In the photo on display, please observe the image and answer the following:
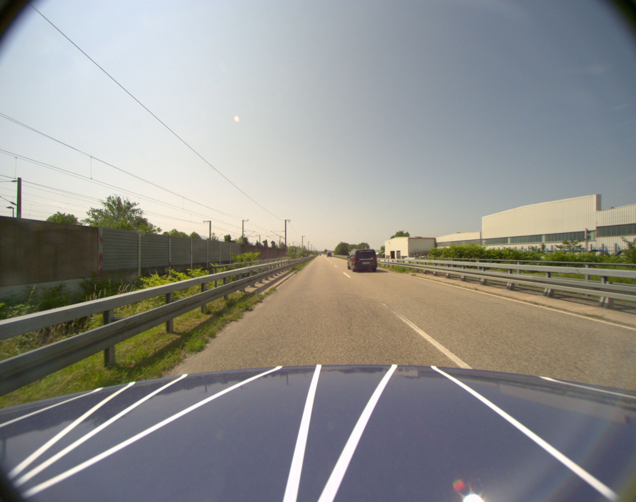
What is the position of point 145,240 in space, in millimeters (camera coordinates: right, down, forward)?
(-10028, -732, 12907)

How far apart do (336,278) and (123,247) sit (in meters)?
12.5

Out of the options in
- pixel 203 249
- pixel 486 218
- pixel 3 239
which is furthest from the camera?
pixel 486 218

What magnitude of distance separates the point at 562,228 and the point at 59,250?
56.6 meters

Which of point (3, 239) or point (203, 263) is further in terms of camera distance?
point (203, 263)

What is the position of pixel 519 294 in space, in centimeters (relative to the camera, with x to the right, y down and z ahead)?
(753, 155, 839)

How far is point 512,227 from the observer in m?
44.9

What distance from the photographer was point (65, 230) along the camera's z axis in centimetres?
869

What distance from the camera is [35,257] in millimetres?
7806

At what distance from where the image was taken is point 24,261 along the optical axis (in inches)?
295

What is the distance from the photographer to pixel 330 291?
10.7 meters

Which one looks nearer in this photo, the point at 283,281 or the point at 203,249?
the point at 283,281

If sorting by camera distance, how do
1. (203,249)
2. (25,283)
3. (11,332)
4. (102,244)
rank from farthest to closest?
1. (203,249)
2. (102,244)
3. (25,283)
4. (11,332)

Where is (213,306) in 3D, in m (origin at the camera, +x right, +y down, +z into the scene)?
(-2.72, 1.37, 5.73)

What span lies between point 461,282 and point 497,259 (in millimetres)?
6037

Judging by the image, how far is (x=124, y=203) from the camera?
7522 cm

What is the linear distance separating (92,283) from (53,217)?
6535 centimetres

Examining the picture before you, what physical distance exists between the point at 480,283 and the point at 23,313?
15133 millimetres

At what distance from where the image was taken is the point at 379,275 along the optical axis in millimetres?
16189

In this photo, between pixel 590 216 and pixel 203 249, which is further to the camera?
pixel 590 216

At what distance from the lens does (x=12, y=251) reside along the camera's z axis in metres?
7.22

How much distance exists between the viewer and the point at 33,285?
7722 mm

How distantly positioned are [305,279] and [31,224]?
11.9m
